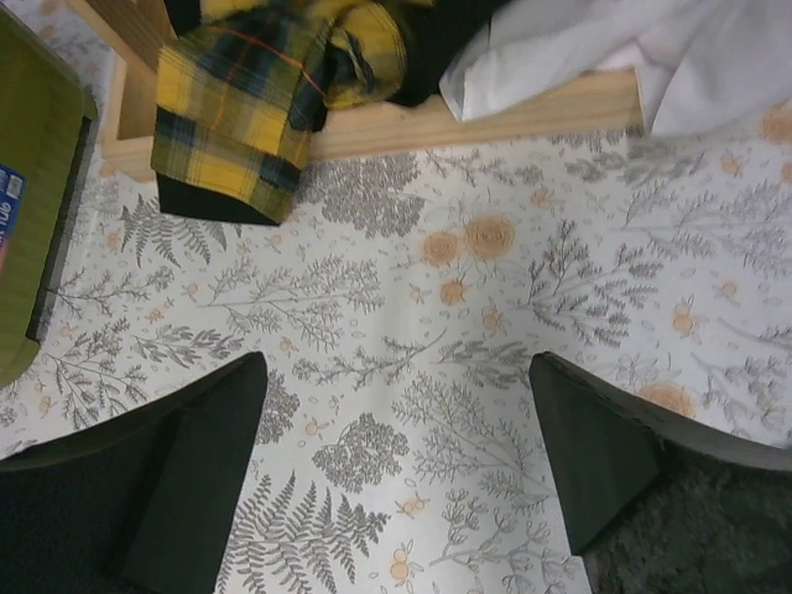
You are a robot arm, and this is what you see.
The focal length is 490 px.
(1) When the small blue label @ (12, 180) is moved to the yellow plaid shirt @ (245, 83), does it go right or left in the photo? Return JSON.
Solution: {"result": "right"}
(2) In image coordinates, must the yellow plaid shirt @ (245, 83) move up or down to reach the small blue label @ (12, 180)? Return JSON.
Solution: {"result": "down"}
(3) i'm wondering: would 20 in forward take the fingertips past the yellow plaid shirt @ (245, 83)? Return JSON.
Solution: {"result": true}
